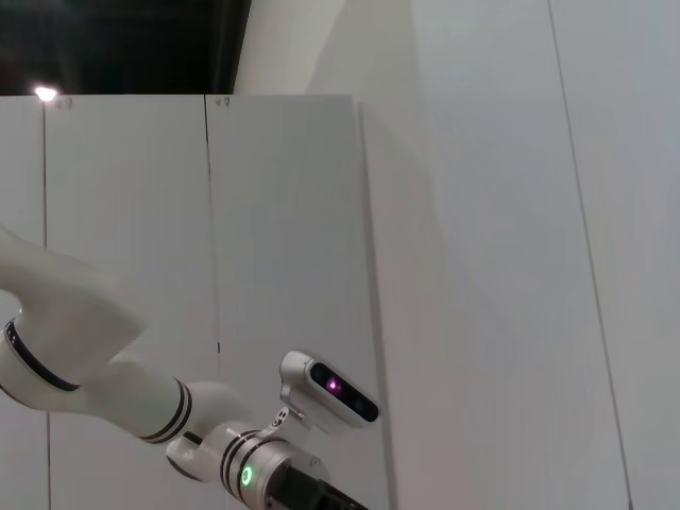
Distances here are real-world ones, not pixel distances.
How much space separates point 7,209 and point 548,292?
124.7 cm

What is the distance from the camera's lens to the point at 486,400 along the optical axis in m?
1.01

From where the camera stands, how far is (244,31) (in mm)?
3353

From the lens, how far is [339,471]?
1.50 metres

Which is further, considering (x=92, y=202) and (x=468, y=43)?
(x=92, y=202)

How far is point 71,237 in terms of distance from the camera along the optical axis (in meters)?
1.51

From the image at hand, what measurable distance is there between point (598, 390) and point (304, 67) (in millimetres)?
1690

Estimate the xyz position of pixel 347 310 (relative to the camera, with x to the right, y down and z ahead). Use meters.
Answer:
(0.002, 0.129, 1.569)

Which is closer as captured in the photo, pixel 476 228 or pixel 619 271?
pixel 619 271

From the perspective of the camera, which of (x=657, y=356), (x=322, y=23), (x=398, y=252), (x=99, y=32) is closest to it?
(x=657, y=356)

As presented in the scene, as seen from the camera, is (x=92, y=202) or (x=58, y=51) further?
(x=58, y=51)

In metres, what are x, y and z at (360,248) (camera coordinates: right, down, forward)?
(0.034, -0.025, 1.598)

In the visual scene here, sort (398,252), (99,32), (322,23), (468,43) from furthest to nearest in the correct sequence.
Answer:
(99,32) > (322,23) > (398,252) > (468,43)

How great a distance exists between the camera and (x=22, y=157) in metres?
1.52

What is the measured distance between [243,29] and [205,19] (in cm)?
82.0

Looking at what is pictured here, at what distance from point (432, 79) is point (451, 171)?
178mm

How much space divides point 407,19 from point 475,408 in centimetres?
77.5

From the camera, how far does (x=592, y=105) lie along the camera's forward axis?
0.75m

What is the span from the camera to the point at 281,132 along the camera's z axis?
5.327ft

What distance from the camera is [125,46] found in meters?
4.25

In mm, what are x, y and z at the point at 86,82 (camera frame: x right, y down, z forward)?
(-1816, -1226, 4528)

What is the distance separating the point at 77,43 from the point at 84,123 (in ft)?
10.05

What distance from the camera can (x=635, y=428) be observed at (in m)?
0.70
